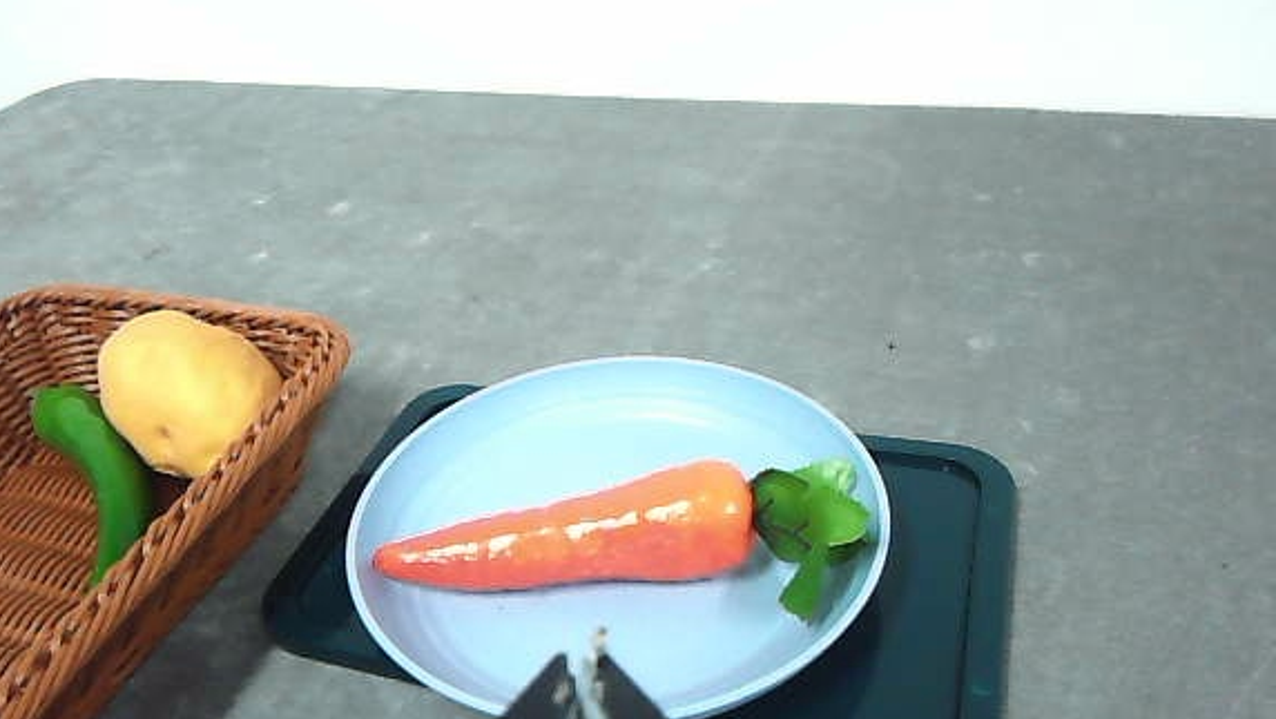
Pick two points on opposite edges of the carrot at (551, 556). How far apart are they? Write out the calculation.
Real size ~ 11.7 cm
Edges: (435, 586), (753, 507)
Apparent size = sqrt((753 - 435)**2 + (586 - 507)**2) = 328 px
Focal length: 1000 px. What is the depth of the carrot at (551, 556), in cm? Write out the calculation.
Distance = focal length * real size / apparent size = 1000 * 11.7 / 328 = 35.7 cm
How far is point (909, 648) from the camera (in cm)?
33.7
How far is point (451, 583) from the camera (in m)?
0.361
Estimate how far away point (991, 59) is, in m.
0.633
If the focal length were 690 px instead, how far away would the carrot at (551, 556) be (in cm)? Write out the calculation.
Distance = focal length * real size / apparent size = 690 * 11.7 / 328 = 24.6 cm
